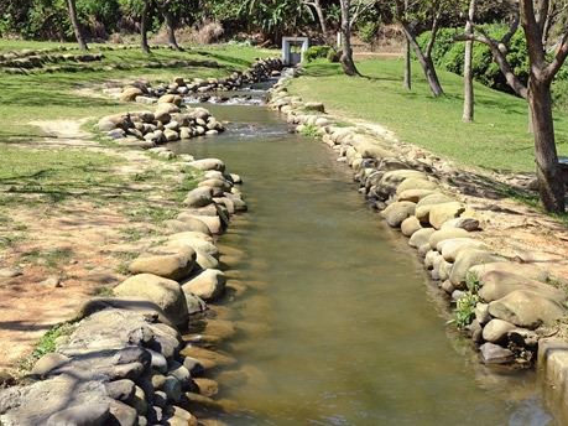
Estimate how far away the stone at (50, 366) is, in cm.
527.7
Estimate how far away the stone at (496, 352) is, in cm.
676.6
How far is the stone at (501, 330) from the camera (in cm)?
693.0
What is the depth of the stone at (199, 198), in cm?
1072.7
